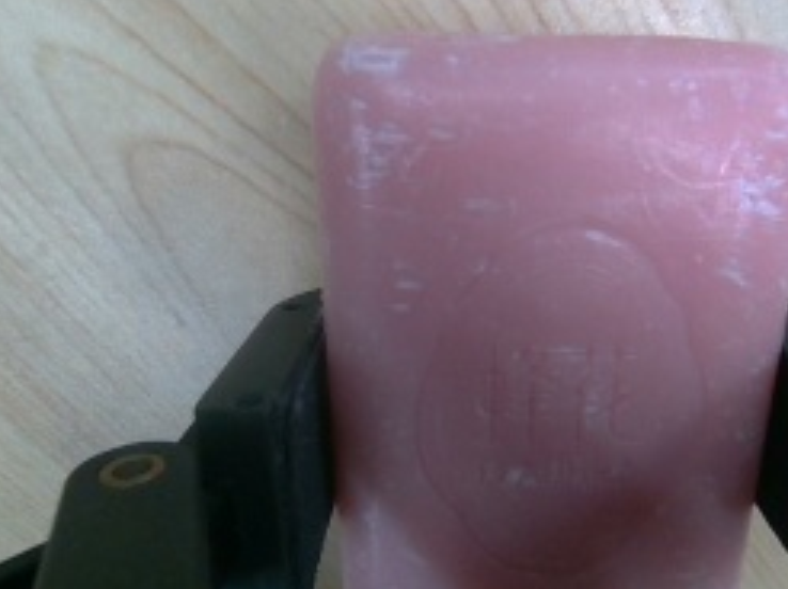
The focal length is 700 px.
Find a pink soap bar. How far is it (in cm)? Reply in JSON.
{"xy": [565, 174], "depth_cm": 5.9}
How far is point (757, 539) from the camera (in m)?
0.120
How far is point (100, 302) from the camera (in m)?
0.099
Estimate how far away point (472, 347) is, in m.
0.065
